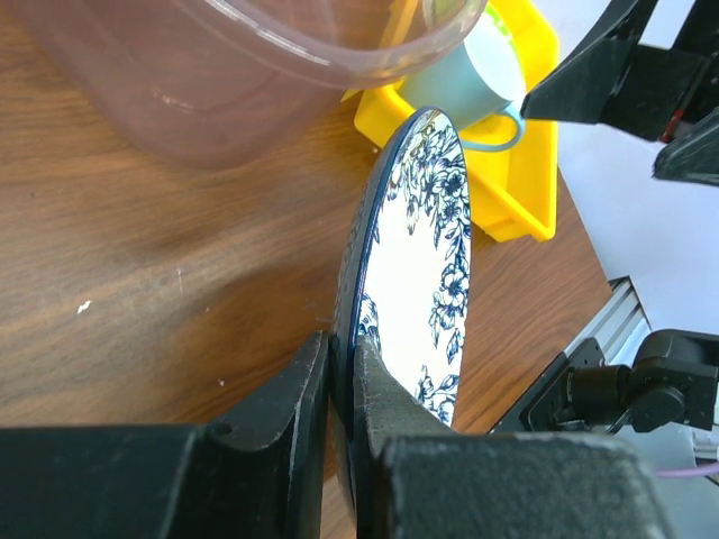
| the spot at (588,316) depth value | 0.597 m |
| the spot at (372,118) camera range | 0.384 m |
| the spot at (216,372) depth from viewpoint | 0.271 m |
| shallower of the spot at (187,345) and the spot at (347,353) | the spot at (347,353) |
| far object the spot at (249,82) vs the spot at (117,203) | the spot at (117,203) |
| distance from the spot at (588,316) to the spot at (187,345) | 0.530 m |
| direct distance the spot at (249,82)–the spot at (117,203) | 0.118 m |
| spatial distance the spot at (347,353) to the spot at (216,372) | 0.174 m |
